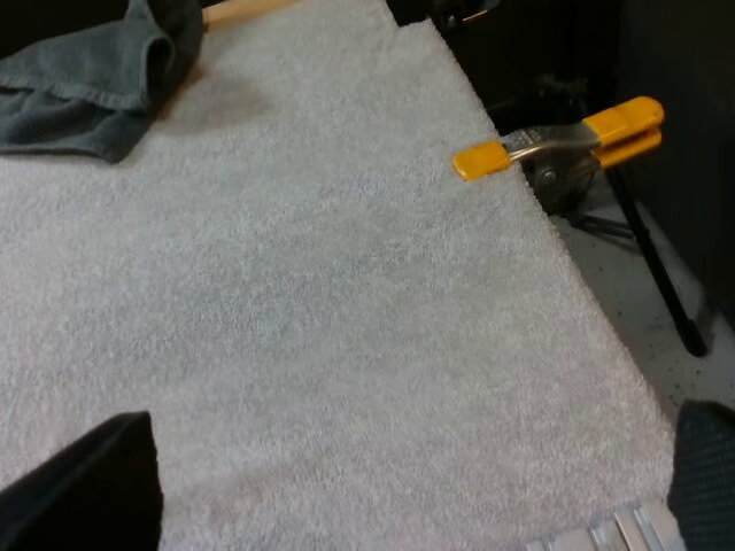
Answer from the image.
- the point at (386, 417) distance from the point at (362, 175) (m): 0.18
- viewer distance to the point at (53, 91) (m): 0.57
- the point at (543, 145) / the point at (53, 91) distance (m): 0.39
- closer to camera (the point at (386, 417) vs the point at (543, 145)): point at (386, 417)
